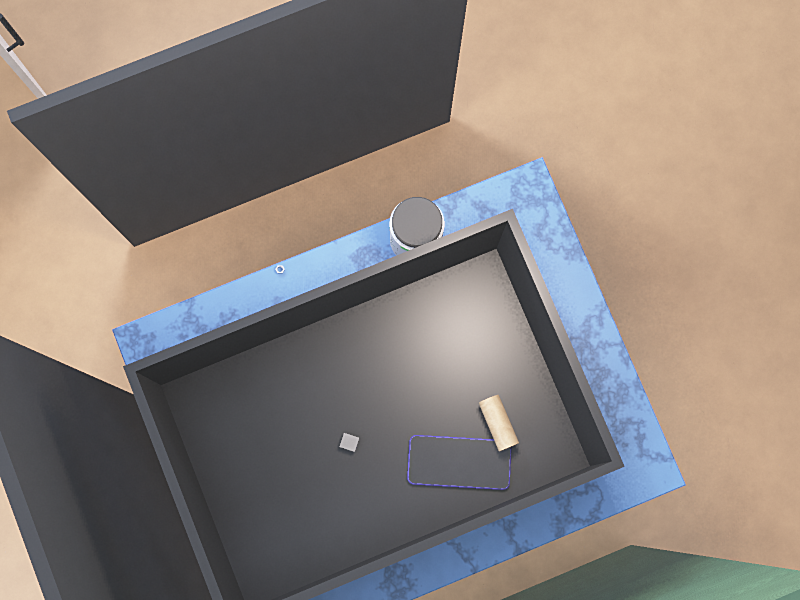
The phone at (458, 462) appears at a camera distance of 6.9 feet.
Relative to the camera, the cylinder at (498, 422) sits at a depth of 6.9 feet.
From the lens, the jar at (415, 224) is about 6.7 feet away.
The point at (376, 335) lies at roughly 7.1 feet from the camera.
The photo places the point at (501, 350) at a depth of 7.1 feet.
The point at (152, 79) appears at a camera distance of 7.0 feet.
